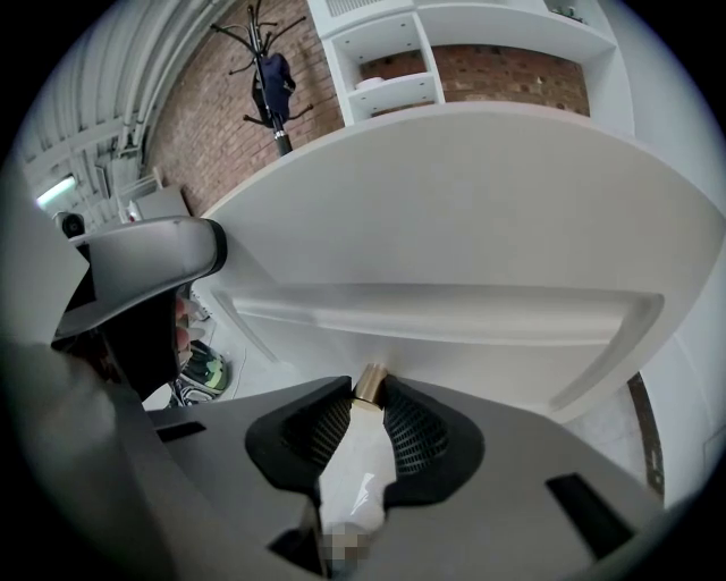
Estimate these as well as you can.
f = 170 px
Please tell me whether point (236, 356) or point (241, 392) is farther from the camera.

Point (236, 356), by depth.

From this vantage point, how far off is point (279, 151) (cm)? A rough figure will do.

That's 49 cm.

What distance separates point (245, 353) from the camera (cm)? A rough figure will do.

I'd say 96 cm.

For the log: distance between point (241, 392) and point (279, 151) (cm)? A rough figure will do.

About 116 cm, straight-line.

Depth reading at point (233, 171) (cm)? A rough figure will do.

The camera is 94 cm from point (233, 171).

